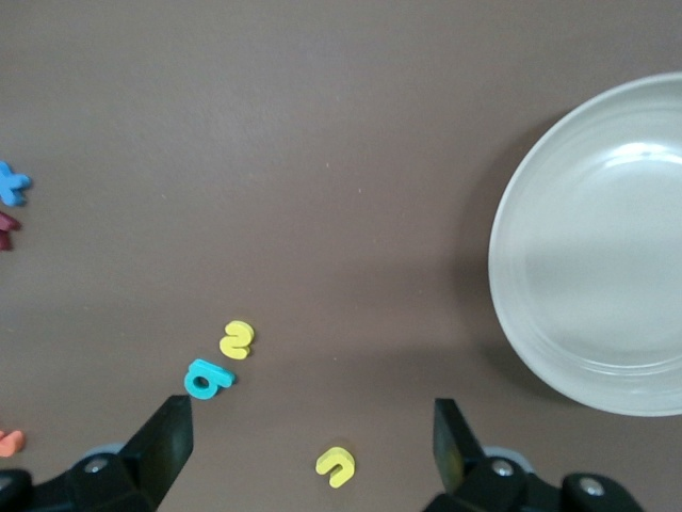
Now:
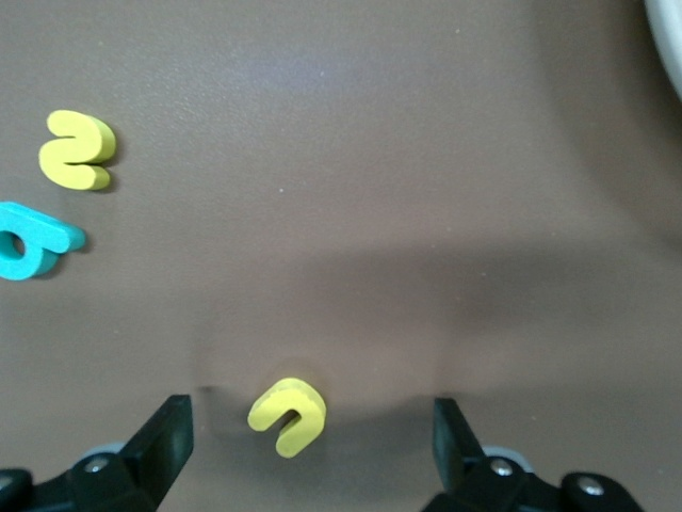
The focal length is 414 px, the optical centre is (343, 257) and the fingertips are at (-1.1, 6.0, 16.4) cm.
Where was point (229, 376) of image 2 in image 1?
[304, 447]
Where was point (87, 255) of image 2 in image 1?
[236, 385]
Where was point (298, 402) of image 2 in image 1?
[341, 460]
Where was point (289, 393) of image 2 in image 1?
[336, 455]
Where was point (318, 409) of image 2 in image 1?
[351, 463]
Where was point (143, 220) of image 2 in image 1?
[265, 369]
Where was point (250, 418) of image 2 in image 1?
[317, 468]
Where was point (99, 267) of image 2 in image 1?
[242, 391]
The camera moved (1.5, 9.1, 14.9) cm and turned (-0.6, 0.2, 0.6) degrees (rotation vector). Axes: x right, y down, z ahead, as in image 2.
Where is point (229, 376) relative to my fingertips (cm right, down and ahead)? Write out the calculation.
Match in image 1: (304, 447)
Lens distortion: small
Corrected for the turn = (304, 447) rotated by (0.6, -0.2, -0.6) degrees = (305, 442)
Parallax in x = 305 - 229 = 76 px
Pixels from centre = 305 - 343 = -38 px
Depth = (focal length * move right - pixels from centre * move ahead) / parallax = (414 * 1.5 - (-38) * 14.9) / 76 = (621 - (-566.2)) / 76 = 1187.2 / 76 = 15.6 cm
Right of the camera = (x - centre x) * depth / focal length = (229 - 343) * 15.6 / 414 = -4.3 cm
Down from the camera = (y - centre y) * depth / focal length = (376 - 257) * 15.6 / 414 = 4.5 cm
From the fingertips = (right, down, depth) - fingertips = (-4.3, 4.5, 15.6) - (-1.1, 6.0, 16.4) = (-3.2, -1.5, -0.8) cm
Is that point where the fingertips would close? maybe
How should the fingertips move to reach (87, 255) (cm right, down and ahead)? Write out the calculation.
Match in image 1: (236, 385)
Lens distortion: small
Corrected for the turn = (236, 385) rotated by (0.6, -0.2, -0.6) degrees = (236, 381)
Parallax in x = 236 - 87 = 149 px
Pixels from centre = 236 - 343 = -107 px
Depth = (focal length * move right - pixels from centre * move ahead) / parallax = (414 * 1.5 - (-107) * 14.9) / 149 = (621 - (-1594.3)) / 149 = 2215.3 / 149 = 14.9 cm
Right of the camera ~ -9.4 cm
Down from the camera ~ -0.1 cm
From the fingertips = (right, down, depth) - fingertips = (-9.4, -0.1, 14.9) - (-1.1, 6.0, 16.4) = (-8.3, -6.1, -1.5) cm
Is that point where the fingertips would close? no
